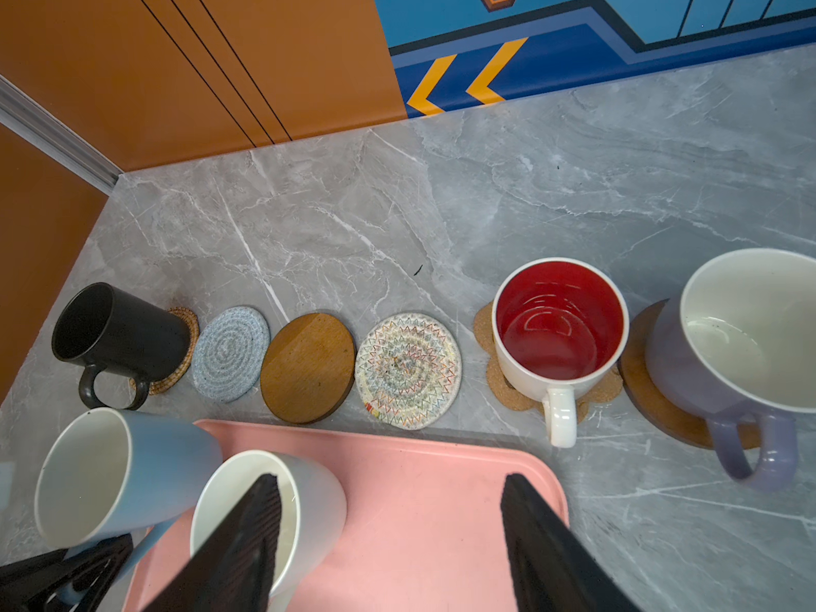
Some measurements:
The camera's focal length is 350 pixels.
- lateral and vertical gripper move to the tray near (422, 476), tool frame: right by 2.5 centimetres / down by 17.4 centimetres
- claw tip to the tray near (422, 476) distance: 22.2 centimetres
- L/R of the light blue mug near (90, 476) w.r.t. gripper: left
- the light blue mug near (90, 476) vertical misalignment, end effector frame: down by 16.0 centimetres
